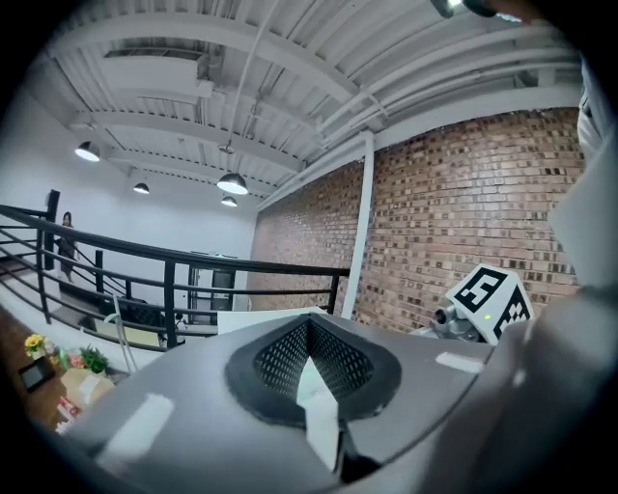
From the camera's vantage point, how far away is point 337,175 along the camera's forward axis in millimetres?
2003

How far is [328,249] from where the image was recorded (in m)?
1.914

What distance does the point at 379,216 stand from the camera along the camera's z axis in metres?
1.342

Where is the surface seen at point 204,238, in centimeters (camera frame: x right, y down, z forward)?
(-407.3, -21.0, 502.3)

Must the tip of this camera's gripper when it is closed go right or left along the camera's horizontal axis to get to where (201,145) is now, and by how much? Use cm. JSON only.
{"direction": "left", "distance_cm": 245.6}

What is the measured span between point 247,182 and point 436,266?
16.195 ft

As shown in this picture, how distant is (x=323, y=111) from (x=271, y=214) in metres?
3.275

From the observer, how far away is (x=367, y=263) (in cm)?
138.4

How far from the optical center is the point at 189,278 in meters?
4.854

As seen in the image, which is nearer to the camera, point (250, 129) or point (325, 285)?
point (325, 285)

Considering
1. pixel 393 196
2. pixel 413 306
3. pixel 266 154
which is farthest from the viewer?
pixel 266 154

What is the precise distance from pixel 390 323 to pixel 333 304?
0.586 meters

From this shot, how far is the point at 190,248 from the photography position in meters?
4.743

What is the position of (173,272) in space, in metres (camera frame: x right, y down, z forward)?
(-0.894, 0.189, 0.756)

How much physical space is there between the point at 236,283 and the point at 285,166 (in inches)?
208.02

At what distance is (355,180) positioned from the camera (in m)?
1.676

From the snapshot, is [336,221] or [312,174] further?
[312,174]

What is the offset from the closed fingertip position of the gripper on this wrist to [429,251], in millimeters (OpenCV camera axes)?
(905, 1, 812)

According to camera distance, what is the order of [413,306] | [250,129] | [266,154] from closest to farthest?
1. [413,306]
2. [250,129]
3. [266,154]

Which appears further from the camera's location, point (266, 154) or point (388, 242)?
point (266, 154)

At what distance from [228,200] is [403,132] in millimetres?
4646

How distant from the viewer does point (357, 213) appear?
5.200ft

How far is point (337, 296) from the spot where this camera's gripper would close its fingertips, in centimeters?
167.1

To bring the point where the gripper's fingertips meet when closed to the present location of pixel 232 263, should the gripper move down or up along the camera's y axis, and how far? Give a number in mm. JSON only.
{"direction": "down", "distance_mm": 80}

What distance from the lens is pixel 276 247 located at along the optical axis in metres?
3.558

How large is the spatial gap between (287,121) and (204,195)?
479.4 cm

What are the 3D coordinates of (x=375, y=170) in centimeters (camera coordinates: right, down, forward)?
(74.3, -82.6, 144.8)
